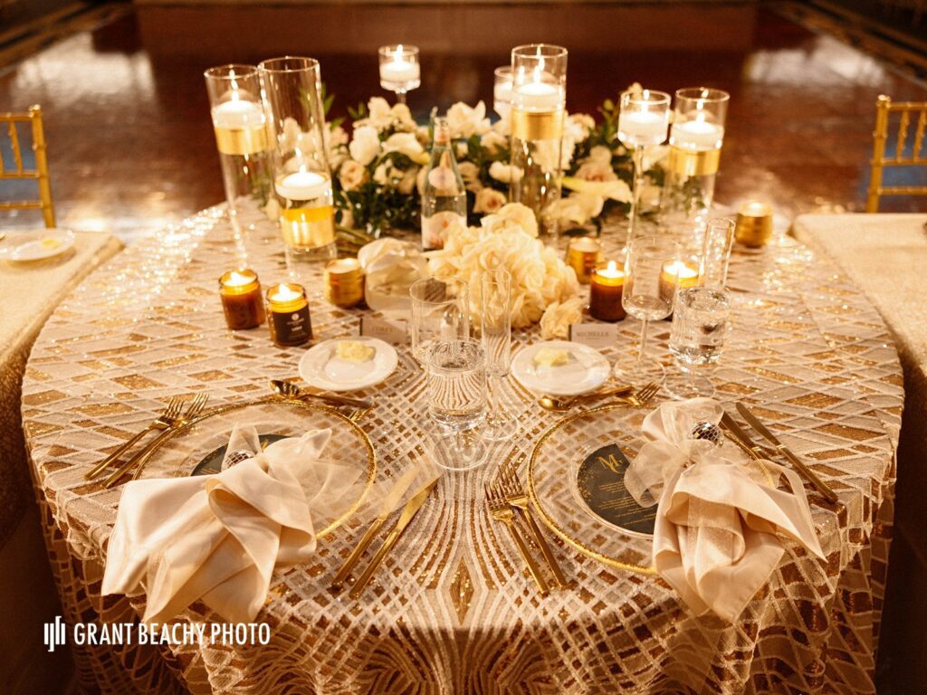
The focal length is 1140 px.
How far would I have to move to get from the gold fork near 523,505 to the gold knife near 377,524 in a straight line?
Approximately 19cm.
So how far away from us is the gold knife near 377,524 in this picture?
Approximately 141cm.
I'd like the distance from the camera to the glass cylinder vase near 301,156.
Approximately 205cm.
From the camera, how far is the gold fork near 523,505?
Approximately 143cm.
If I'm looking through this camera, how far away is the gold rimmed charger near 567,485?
Approximately 147cm.
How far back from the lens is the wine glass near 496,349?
Approximately 160cm.
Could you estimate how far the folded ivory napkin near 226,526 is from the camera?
Approximately 132cm.
